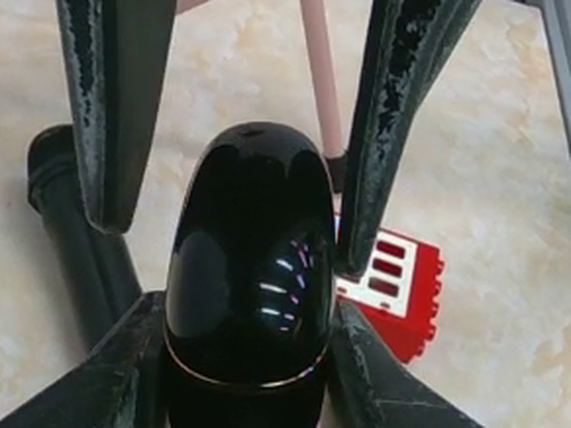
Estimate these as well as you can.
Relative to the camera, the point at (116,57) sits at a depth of 118 mm.
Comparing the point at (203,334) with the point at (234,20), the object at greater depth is the point at (234,20).
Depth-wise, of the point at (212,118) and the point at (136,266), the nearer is the point at (136,266).
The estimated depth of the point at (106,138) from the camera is 123 mm.
